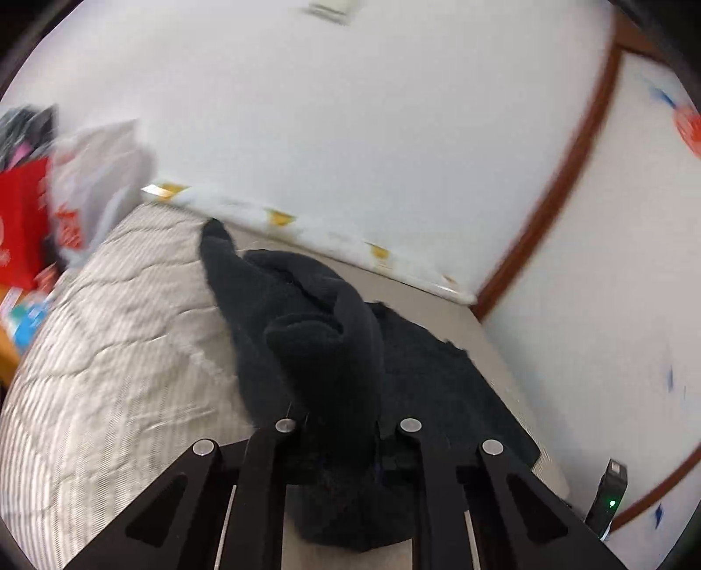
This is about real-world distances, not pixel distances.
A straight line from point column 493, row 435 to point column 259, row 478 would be 40.7 centimeters long.
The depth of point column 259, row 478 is 5.5 centimeters.
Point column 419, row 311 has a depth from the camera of 57.7 centimeters.
